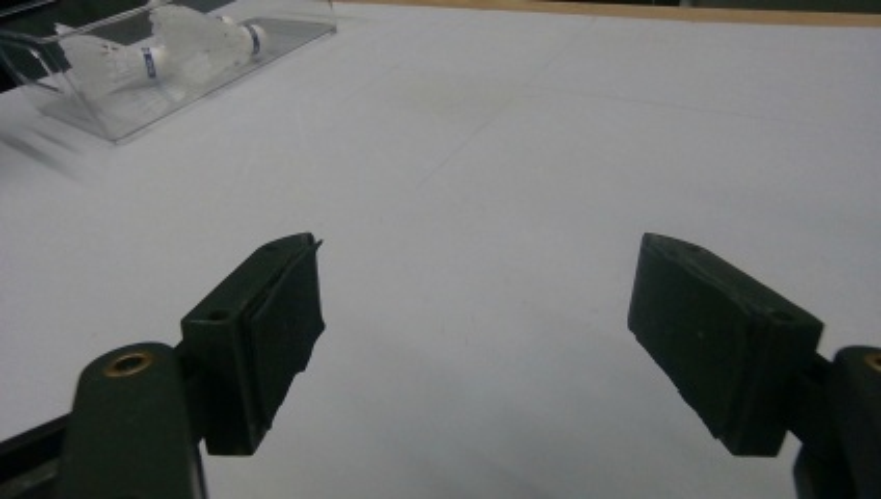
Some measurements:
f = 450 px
(1) Could you tell me the width of the white shuttlecock located at (x=111, y=67)?
Solution: Close to 3.4 centimeters.
